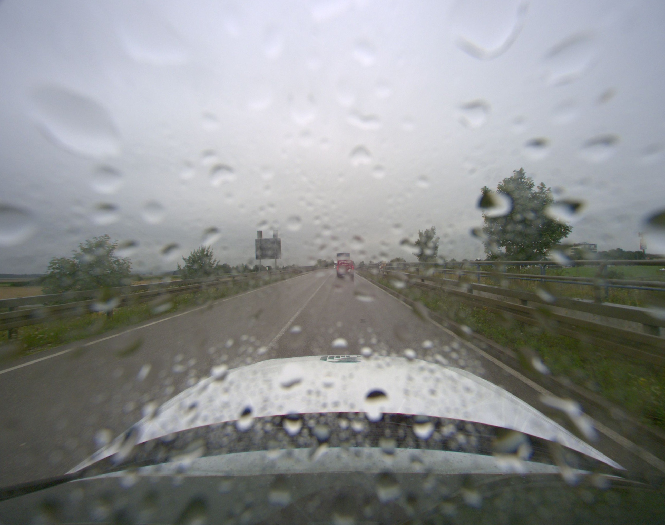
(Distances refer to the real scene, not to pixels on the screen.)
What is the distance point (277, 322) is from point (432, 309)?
14.6ft

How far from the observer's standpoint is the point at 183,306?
9360 millimetres

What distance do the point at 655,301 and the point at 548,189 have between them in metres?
9.29

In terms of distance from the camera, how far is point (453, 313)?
6.51 m

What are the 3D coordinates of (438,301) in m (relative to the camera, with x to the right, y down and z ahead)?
(3.37, 1.34, 8.25)

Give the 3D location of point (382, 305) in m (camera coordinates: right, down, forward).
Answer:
(1.63, 1.55, 8.88)

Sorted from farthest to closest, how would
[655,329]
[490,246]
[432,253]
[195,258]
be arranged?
[432,253] → [195,258] → [490,246] → [655,329]

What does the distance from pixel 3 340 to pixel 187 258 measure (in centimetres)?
2485

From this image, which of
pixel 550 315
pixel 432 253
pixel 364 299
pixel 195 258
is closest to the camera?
pixel 550 315

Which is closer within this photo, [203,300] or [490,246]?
[203,300]

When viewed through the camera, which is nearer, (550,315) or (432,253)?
(550,315)

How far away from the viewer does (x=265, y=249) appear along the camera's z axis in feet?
94.9

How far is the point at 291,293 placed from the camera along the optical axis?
12.8 metres

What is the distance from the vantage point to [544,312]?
4.01m

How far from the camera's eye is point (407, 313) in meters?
7.21

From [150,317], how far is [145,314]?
156 mm

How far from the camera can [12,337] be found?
4764 mm

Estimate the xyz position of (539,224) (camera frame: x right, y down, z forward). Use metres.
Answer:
(10.88, -1.94, 13.36)

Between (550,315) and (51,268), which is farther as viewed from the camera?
(51,268)

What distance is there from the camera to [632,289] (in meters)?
6.62

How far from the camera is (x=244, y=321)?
260 inches

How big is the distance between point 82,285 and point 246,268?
78.9ft

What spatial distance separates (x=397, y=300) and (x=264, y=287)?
960cm
